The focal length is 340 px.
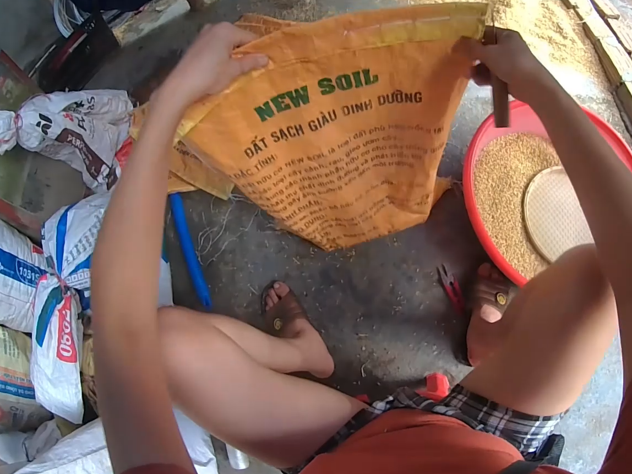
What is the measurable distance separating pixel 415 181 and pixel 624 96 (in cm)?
80.8

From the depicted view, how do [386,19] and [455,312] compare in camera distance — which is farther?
[455,312]

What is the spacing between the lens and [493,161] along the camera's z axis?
640 millimetres

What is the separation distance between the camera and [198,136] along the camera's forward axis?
415mm

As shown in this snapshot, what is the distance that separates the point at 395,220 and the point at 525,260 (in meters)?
0.282

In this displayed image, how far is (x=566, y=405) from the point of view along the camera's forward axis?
275 millimetres

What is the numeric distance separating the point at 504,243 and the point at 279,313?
48.1 cm

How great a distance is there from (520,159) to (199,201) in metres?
0.796

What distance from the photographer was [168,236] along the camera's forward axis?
86.3cm

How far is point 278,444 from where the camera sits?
0.345 meters

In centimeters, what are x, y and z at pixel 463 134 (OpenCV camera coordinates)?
(36.4, -25.8, 76.3)

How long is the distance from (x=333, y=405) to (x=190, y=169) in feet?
2.281

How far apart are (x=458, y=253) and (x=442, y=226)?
7.0 cm

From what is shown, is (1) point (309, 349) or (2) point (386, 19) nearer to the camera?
(2) point (386, 19)

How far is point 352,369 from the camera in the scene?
2.243ft

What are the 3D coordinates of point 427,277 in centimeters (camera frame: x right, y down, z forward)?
(23.7, 8.9, 69.6)

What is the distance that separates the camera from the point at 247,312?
75.1cm

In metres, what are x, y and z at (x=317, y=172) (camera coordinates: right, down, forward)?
(0.002, -0.097, 0.504)

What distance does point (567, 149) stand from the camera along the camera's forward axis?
0.233 metres

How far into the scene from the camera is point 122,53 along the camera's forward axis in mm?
1201
